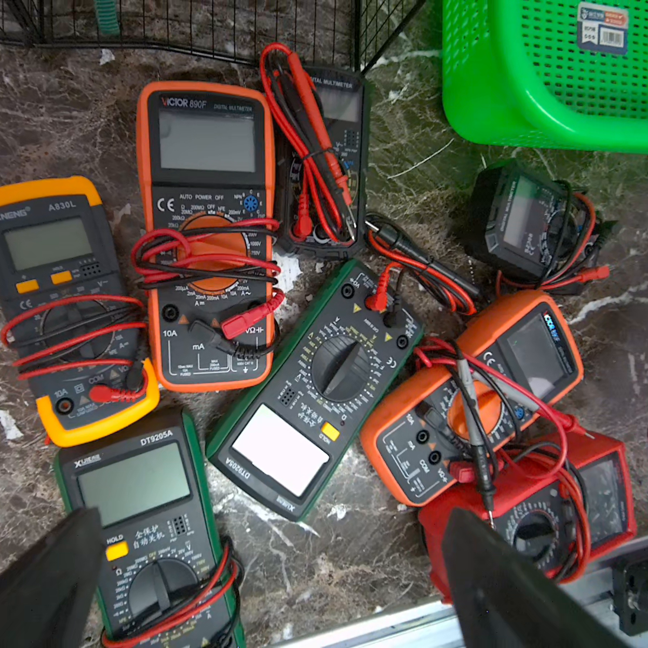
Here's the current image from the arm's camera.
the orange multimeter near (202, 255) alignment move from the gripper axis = left 1.5 inches / up 1.1 inches
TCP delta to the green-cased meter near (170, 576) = left 2.6 inches / down 6.0 inches / forward 3.0 inches
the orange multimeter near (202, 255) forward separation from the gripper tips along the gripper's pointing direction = 5.3 inches
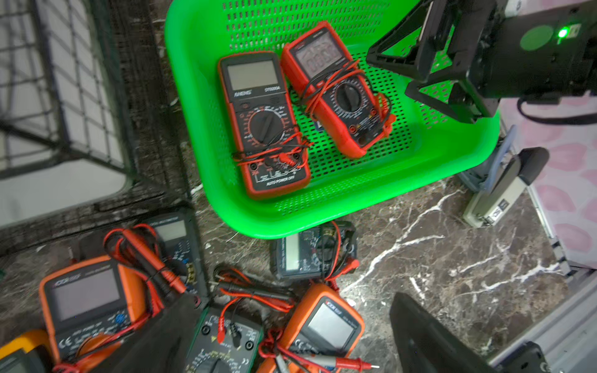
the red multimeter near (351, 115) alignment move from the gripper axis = right 3.1 inches / up 1.6 inches
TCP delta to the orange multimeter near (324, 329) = right 1.6 inches / down 6.9 inches / forward 3.6 inches
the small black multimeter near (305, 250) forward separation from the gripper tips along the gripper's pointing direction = 5.4 inches
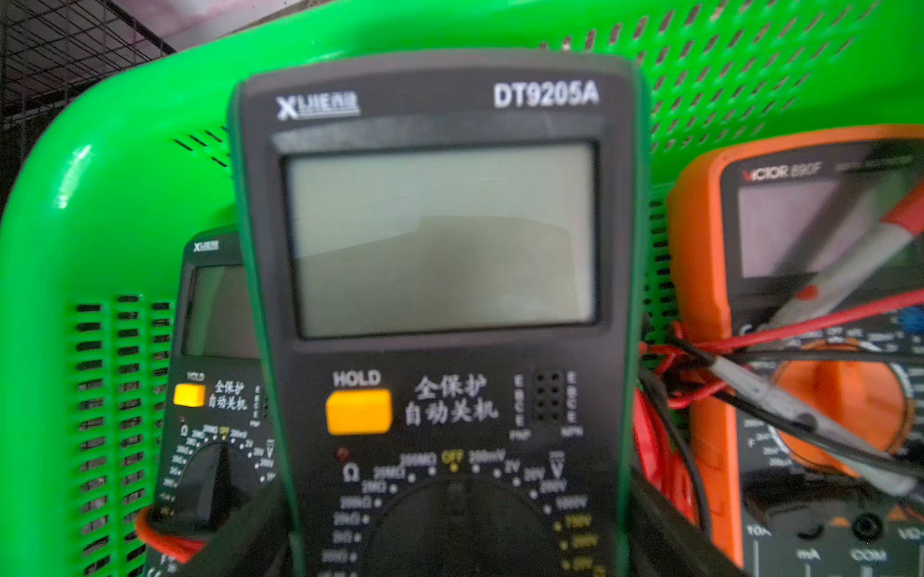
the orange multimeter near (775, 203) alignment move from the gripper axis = right 4.5 inches / up 2.4 inches
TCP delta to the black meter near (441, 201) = left 0.2 inches / up 2.9 inches / forward 0.0 inches
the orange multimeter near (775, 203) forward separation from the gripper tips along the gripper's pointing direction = 2.2 inches
